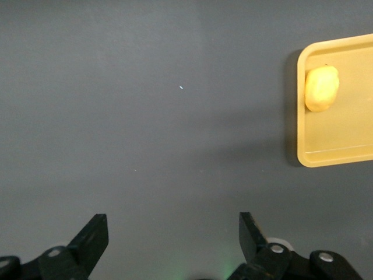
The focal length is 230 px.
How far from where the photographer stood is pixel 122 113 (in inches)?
19.95

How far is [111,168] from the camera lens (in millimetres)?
549

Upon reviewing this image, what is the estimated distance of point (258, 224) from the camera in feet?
1.948

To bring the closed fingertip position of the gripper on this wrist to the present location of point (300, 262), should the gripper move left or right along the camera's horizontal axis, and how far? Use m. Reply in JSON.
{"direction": "right", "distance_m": 0.062}

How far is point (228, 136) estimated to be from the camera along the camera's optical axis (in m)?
0.520

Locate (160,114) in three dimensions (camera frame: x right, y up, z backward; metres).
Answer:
(-0.062, 0.064, -0.506)

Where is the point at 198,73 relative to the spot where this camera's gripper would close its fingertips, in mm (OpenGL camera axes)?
(32, 208, -314)

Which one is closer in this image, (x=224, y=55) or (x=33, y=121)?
(x=224, y=55)

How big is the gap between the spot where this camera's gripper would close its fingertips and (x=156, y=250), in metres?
0.524

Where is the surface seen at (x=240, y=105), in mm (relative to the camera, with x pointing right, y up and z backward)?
(114, 82, -498)

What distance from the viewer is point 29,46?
0.465 m

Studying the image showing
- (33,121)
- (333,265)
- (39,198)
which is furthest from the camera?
(39,198)

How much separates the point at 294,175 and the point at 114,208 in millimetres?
462

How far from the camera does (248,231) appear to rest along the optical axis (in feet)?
0.412

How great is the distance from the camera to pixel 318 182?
1.818ft

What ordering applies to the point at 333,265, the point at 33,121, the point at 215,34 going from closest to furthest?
the point at 333,265 < the point at 215,34 < the point at 33,121

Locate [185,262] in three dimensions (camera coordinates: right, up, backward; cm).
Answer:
(-0.8, -34.1, -63.7)

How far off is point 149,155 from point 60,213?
11.65 inches

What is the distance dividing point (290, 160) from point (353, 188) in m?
0.184

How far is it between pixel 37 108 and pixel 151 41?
298 mm

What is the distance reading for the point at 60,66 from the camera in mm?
477

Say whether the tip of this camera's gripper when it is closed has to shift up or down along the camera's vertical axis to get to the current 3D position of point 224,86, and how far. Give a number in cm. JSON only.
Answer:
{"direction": "up", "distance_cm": 18.4}

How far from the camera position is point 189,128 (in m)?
0.515

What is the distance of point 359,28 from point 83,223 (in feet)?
2.551

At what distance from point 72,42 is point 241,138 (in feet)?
1.358

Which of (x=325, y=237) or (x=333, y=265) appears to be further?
(x=325, y=237)

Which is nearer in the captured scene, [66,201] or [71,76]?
[71,76]
